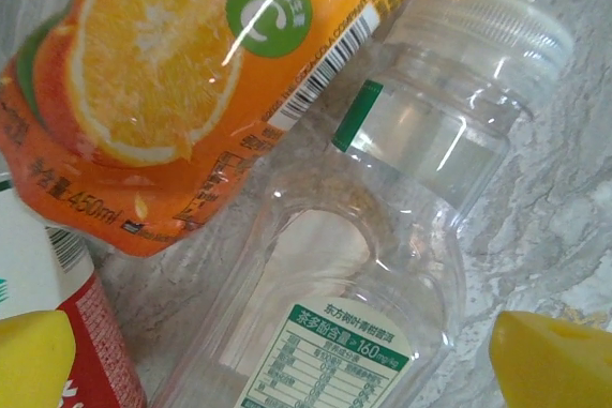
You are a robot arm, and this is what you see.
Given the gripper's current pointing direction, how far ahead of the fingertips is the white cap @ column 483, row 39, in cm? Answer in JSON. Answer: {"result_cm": 2.6}
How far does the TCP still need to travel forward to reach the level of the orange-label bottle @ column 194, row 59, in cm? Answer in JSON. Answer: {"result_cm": 1.3}
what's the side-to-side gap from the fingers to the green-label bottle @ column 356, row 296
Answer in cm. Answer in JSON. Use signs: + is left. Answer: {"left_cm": -1.7}
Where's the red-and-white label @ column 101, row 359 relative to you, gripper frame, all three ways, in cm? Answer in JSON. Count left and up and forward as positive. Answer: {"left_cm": 5.4, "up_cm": -3.2, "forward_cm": 2.1}
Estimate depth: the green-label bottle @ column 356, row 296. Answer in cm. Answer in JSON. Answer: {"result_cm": 9.4}
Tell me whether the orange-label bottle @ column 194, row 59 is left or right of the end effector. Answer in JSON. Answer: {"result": "left"}
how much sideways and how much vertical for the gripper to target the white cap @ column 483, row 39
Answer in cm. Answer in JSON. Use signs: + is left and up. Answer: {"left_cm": -4.4, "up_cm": 6.0}
